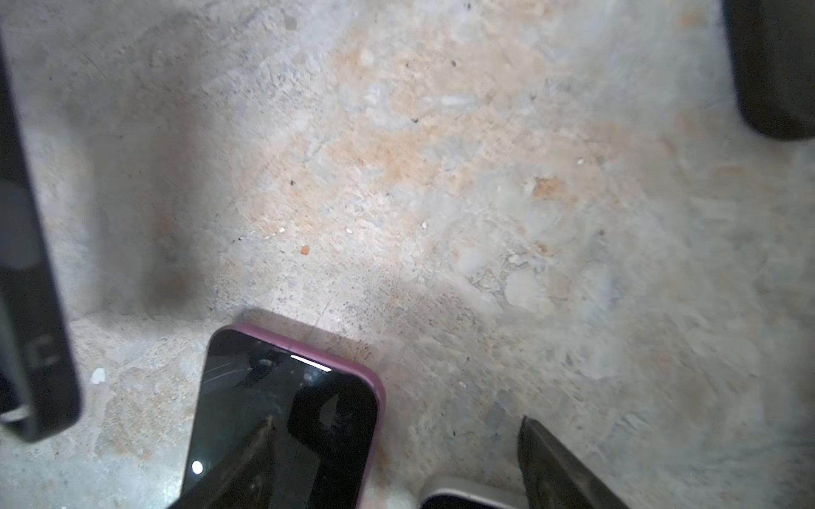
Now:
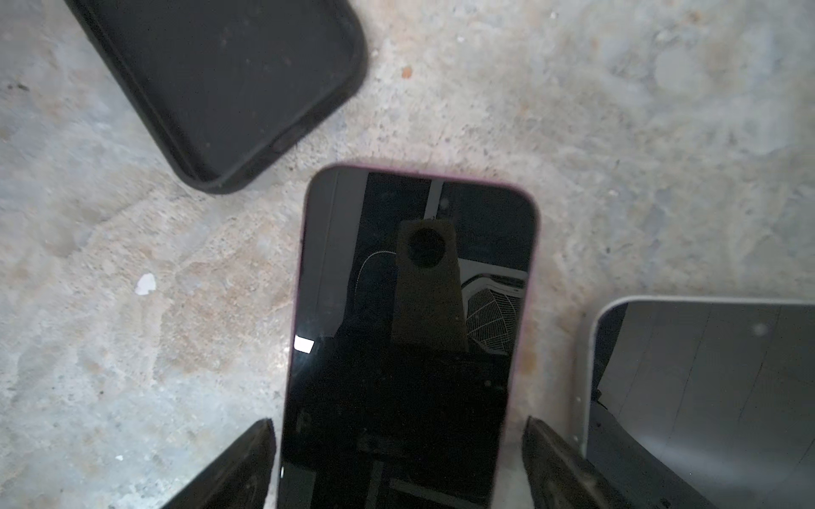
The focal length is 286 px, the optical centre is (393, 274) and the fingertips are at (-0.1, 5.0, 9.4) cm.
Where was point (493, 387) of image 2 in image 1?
out of view
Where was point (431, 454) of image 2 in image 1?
out of view
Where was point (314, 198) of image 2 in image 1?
[214, 348]
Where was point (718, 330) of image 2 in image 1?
out of view
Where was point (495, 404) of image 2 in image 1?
out of view
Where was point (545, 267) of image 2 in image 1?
[401, 434]
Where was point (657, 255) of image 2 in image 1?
[495, 447]
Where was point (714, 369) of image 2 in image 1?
out of view
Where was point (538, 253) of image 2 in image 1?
[396, 422]
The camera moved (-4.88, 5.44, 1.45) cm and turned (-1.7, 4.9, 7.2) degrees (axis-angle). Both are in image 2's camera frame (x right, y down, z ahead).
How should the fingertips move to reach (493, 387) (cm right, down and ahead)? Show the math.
Same point in image 1: out of view, so can't triangulate
Estimated depth ≈ 8.8 cm
Right of the camera ≈ 3.1 cm
Down from the camera ≈ 3.3 cm
From the fingertips = (right, down, depth) − fingertips = (3.1, 3.3, 8.8) − (-0.1, 5.0, 9.4) = (3.2, -1.7, -0.6) cm
If I closed now, would that point be between the fingertips? no
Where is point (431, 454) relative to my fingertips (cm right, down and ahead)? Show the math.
Same point in image 1: out of view, so can't triangulate
Estimated depth ≈ 9.2 cm
Right of the camera ≈ 1.2 cm
Down from the camera ≈ 5.4 cm
From the fingertips = (right, down, depth) − fingertips = (1.2, 5.4, 9.2) − (-0.1, 5.0, 9.4) = (1.3, 0.4, -0.2) cm
If I closed now, would that point be between the fingertips? yes
